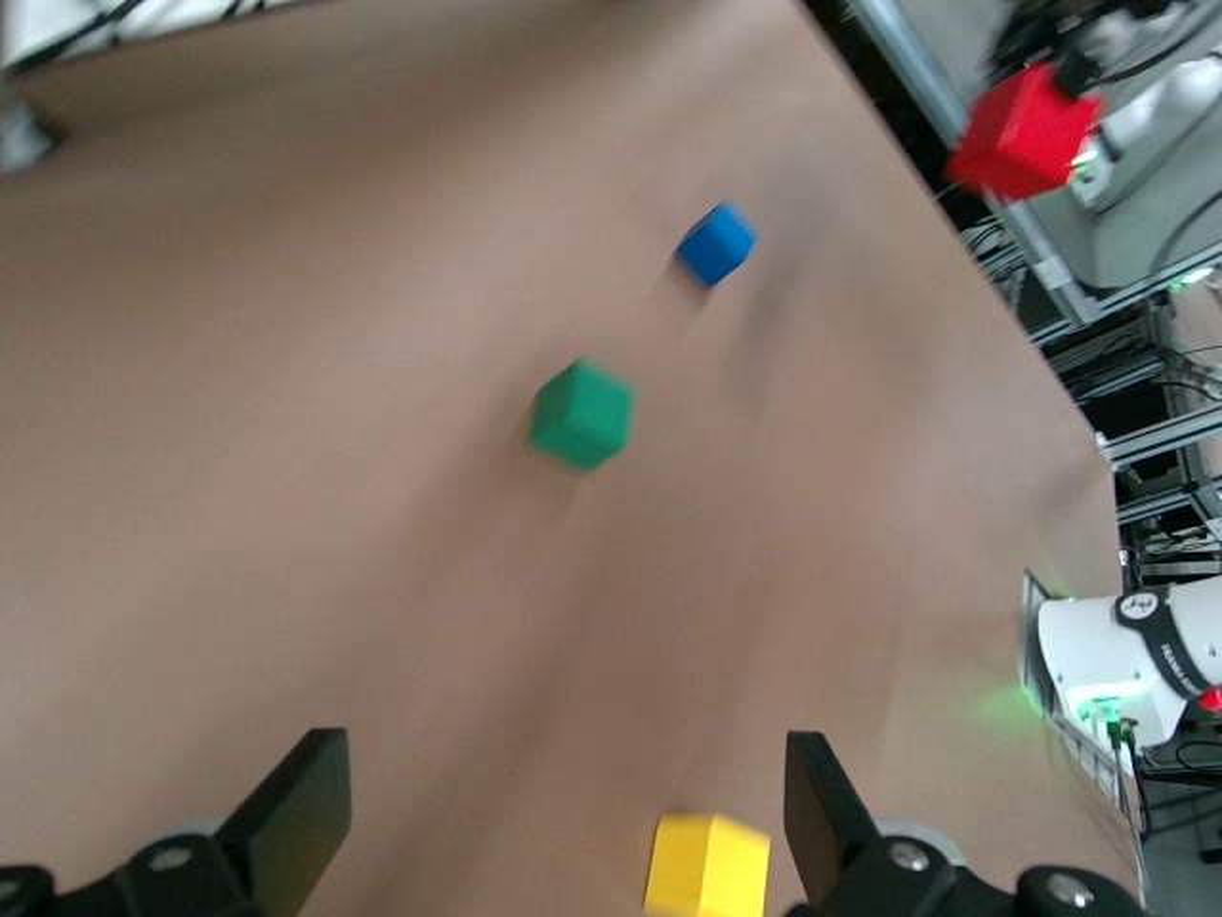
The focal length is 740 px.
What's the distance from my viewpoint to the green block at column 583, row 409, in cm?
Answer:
49.6 centimetres
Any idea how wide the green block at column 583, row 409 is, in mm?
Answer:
71 millimetres
